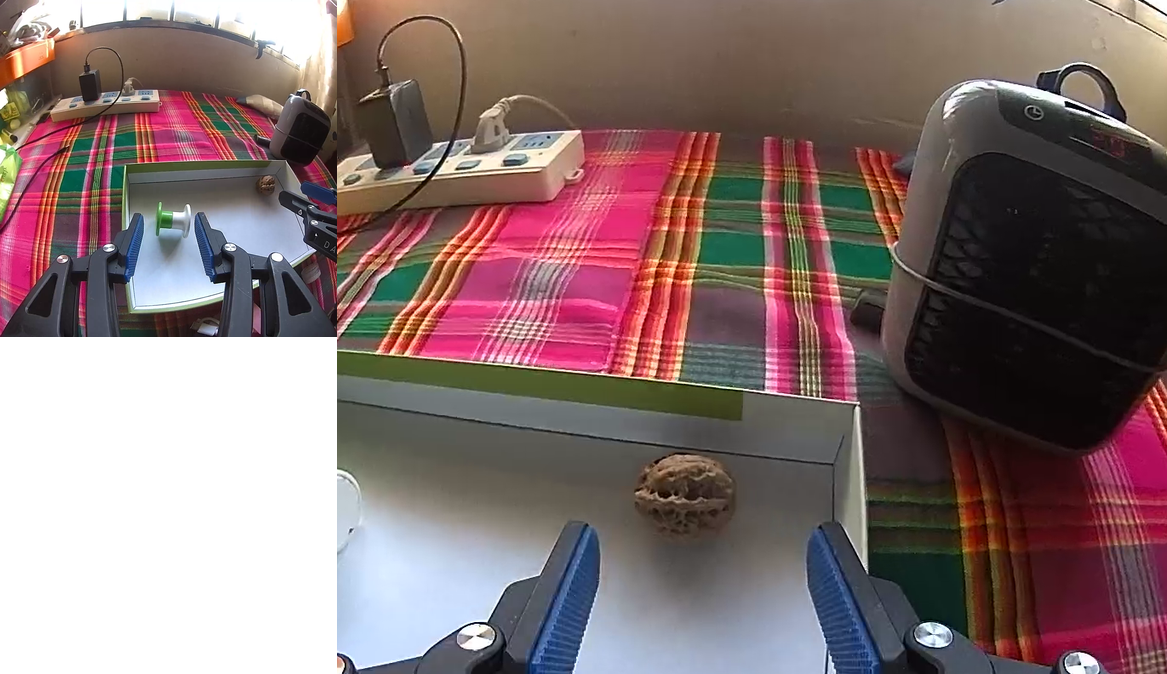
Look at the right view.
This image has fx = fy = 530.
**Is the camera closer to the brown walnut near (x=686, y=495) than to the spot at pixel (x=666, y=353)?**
yes

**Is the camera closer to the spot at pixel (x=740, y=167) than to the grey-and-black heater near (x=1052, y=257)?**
no

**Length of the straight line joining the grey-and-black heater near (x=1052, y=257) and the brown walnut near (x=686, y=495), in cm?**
13.8 cm

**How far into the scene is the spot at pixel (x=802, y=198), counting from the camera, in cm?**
34.5 cm

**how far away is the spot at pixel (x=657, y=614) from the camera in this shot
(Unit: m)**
0.142 m

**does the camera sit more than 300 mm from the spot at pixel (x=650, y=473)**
no

